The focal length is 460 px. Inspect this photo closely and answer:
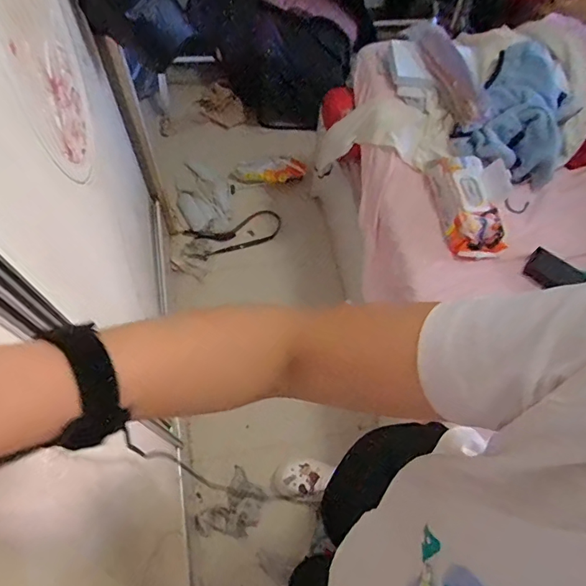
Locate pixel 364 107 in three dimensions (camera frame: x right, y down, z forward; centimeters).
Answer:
(17.6, -45.9, 114.8)

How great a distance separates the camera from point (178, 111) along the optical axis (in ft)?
6.074

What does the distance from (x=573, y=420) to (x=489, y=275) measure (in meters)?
0.891

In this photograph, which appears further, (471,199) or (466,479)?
(471,199)

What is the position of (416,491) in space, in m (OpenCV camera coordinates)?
(0.083, 0.133, 0.311)

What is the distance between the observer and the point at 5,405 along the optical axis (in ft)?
0.669

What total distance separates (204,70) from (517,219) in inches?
57.30

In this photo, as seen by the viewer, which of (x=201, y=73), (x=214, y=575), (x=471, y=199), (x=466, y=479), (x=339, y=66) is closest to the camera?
(x=466, y=479)

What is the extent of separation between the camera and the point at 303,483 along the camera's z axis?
4.146 feet

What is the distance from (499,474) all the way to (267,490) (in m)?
1.164

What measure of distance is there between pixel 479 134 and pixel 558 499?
3.559ft

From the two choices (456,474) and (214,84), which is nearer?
(456,474)

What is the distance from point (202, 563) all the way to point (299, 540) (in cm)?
26.2

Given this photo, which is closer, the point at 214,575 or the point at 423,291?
the point at 423,291

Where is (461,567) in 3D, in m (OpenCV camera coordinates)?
(0.088, 0.143, 0.242)

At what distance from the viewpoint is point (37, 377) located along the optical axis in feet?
0.702

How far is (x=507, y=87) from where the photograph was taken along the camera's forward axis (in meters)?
1.128

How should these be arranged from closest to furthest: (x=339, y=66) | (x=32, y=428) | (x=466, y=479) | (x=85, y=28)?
(x=32, y=428) < (x=466, y=479) < (x=85, y=28) < (x=339, y=66)

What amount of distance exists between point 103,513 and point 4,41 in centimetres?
56.6

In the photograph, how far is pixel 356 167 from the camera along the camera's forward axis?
1284 mm

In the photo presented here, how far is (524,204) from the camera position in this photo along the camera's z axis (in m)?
1.125

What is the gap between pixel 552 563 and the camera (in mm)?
199

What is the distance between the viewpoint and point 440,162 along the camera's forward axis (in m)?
1.081
